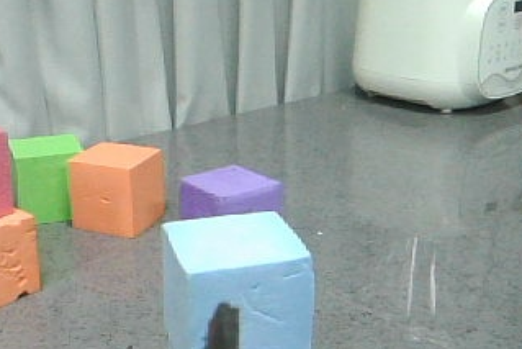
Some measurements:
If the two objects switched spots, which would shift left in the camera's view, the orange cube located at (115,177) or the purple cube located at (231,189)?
The purple cube.
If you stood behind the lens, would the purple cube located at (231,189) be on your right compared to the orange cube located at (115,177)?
Yes.
